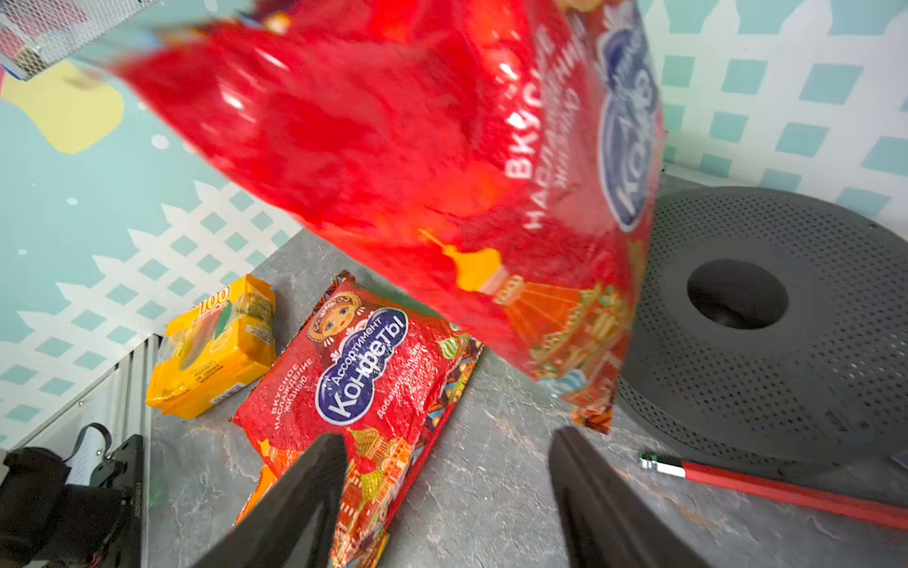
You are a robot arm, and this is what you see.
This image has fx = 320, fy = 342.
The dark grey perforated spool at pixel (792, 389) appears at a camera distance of 0.186 m.
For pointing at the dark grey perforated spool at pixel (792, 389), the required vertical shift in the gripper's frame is down.
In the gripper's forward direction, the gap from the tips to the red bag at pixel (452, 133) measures 0.020 m.
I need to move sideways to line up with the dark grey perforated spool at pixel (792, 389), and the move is 0.202 m right.
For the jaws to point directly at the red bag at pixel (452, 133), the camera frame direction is up.
